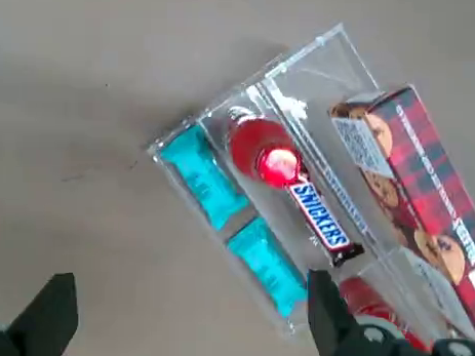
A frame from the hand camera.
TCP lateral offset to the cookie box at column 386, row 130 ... 13 cm to the right
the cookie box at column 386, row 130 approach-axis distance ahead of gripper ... 13 cm
